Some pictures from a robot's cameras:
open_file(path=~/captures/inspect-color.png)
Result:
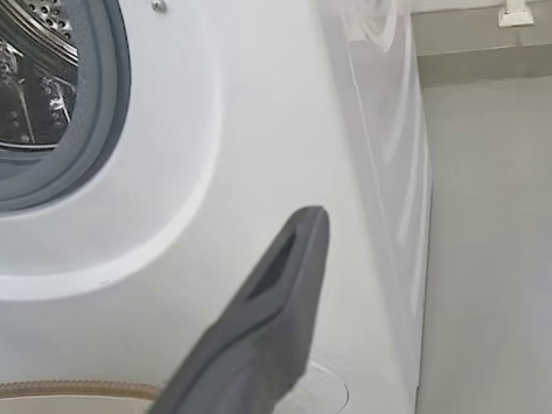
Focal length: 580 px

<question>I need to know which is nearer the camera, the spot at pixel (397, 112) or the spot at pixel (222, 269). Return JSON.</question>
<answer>{"answer": "spot at pixel (222, 269)"}</answer>
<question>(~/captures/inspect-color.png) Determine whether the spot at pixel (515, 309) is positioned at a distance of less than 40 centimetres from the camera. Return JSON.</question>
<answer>{"answer": false}</answer>
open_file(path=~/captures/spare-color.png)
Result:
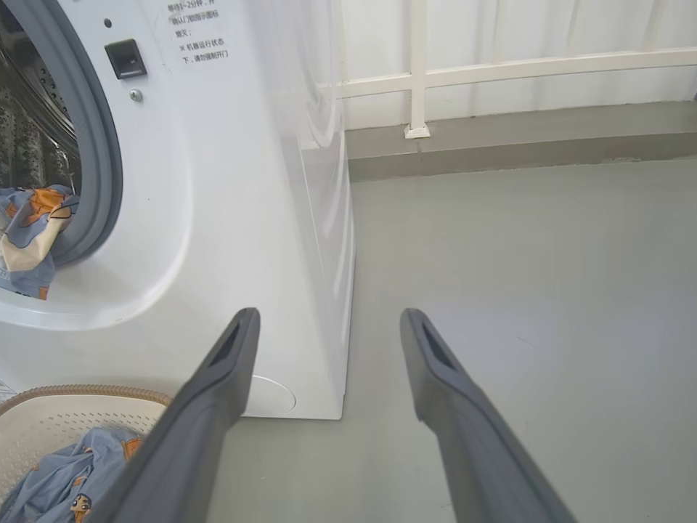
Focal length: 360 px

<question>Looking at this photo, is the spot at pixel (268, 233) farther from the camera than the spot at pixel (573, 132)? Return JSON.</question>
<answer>{"answer": false}</answer>
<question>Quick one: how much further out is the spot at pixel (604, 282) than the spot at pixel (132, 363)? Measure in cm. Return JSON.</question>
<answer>{"answer_cm": 22.3}</answer>
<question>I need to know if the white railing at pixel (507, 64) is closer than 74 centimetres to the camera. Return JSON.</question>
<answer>{"answer": false}</answer>
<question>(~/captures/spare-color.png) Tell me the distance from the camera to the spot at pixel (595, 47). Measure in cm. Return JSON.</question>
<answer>{"answer_cm": 93.0}</answer>
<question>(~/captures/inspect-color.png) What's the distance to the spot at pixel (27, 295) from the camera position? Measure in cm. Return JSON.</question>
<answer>{"answer_cm": 54.5}</answer>
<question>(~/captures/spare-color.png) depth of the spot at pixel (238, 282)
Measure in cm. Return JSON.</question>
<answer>{"answer_cm": 31.6}</answer>
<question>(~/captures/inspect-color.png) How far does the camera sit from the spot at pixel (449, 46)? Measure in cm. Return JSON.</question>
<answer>{"answer_cm": 103.5}</answer>
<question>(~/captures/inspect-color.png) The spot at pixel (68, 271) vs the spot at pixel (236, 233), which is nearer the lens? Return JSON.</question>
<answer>{"answer": "spot at pixel (236, 233)"}</answer>
